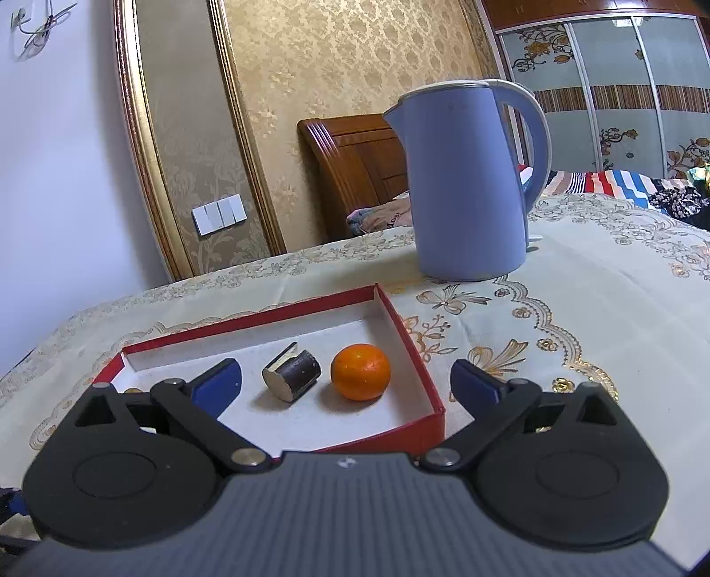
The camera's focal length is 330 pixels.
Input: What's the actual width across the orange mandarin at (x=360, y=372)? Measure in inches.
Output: 1.7 in
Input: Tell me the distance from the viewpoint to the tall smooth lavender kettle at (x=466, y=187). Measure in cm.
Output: 34.1 cm
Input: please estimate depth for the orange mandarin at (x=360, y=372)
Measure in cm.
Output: 22.2 cm
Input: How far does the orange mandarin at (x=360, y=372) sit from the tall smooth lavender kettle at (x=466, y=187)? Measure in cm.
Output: 24.0 cm
